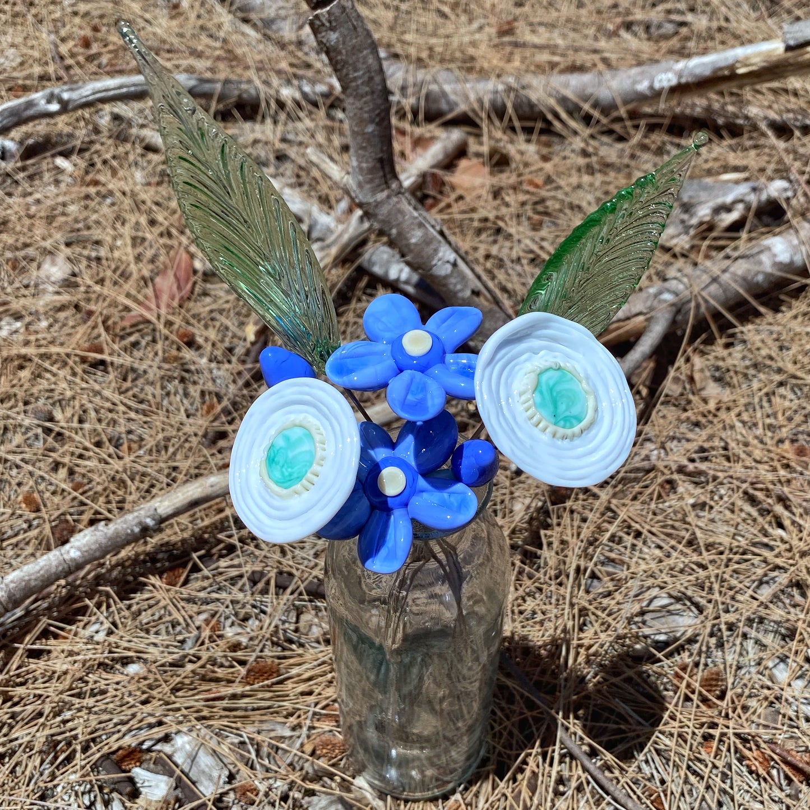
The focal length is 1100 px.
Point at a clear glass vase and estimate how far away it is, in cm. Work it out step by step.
Pixel: (420, 655)
Edges: (400, 796), (436, 533)
Size in pixels = sqrt((436 - 400)**2 + (796 - 533)**2) = 265 px
Actual size ~ 11.6 cm
Distance from the camera = focal length * actual size / size in pixels = 1100 * 11.6 / 265 = 48.2 cm
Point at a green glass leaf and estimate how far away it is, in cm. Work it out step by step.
Pixel: (240, 218)
Edges: (118, 23), (327, 356)
Size in pixels = sqrt((327 - 118)**2 + (356 - 23)**2) = 393 px
Actual size ~ 14.5 cm
Distance from the camera = focal length * actual size / size in pixels = 1100 * 14.5 / 393 = 40.6 cm
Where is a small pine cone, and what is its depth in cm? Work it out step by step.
Pixel: (703, 682)
Edges: (675, 671), (726, 688)
Size in pixels = sqrt((726 - 675)**2 + (688 - 671)**2) = 54 px
Actual size ~ 2.8 cm
Distance from the camera = focal length * actual size / size in pixels = 1100 * 2.8 / 54 = 57.0 cm
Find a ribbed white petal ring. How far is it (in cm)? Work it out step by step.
Pixel: (514, 416)
Edges: (503, 327), (607, 475)
Size in pixels = sqrt((607 - 503)**2 + (475 - 327)**2) = 181 px
Actual size ~ 6.0 cm
Distance from the camera = focal length * actual size / size in pixels = 1100 * 6.0 / 181 = 36.5 cm
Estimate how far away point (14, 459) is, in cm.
67.4
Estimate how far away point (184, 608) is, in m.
0.62
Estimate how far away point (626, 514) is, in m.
0.65
